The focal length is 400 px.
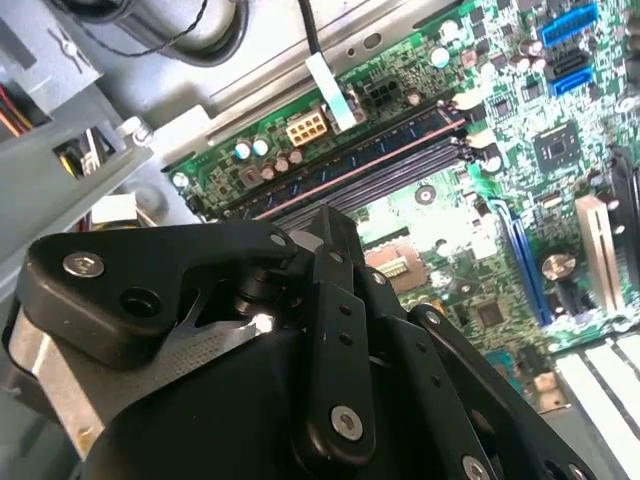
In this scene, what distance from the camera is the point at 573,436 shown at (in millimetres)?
242

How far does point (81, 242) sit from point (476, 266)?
22.7 cm

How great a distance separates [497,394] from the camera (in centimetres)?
9.2

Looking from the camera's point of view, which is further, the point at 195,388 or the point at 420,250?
the point at 420,250

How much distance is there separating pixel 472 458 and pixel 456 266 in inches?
7.63

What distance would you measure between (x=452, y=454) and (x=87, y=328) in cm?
6.3

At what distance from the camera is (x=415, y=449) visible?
6.8 cm

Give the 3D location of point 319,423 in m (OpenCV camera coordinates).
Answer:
(0.000, 0.028, 0.060)

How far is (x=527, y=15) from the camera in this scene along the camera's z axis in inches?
6.98

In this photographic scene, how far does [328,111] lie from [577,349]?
0.248 metres

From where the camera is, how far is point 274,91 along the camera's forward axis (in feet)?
0.674

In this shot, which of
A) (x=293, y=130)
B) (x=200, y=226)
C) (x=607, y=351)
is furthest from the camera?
(x=607, y=351)

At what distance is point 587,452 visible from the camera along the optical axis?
23.2cm

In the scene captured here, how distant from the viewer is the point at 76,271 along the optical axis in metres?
0.067

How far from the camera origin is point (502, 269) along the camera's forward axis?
0.250m

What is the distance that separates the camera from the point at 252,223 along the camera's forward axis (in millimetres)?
114

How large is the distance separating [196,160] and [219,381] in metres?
0.171

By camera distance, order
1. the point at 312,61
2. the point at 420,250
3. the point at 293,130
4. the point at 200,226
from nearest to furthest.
the point at 200,226
the point at 312,61
the point at 293,130
the point at 420,250

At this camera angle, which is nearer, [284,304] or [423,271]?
[284,304]

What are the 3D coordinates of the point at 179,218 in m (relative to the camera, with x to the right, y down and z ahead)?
(-0.087, -0.013, 0.246)

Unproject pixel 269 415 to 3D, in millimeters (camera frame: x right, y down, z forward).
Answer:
(-8, 29, 66)

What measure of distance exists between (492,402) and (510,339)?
0.705ft

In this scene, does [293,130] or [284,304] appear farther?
[293,130]
